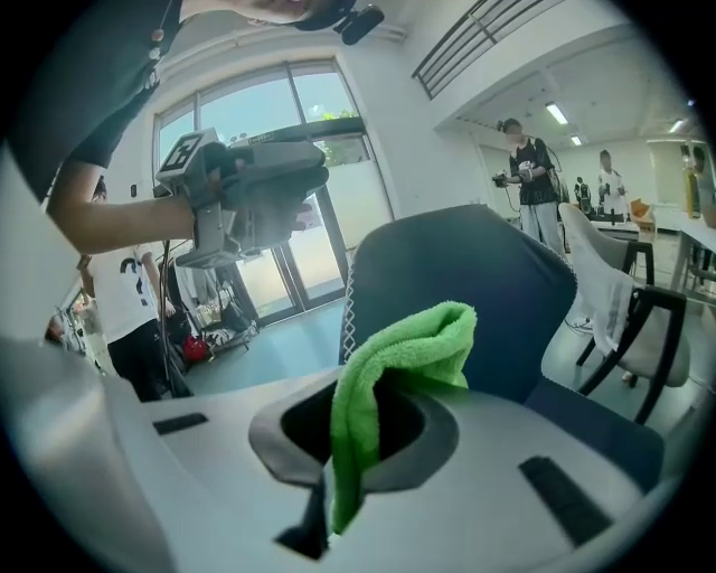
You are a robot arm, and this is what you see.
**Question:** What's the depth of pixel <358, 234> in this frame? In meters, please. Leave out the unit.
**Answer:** 2.44

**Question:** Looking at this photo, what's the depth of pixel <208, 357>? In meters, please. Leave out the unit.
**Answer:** 1.66

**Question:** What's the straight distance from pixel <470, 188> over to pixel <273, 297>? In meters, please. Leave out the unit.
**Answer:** 3.82

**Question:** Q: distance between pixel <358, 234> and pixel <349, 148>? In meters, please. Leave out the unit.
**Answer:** 1.40

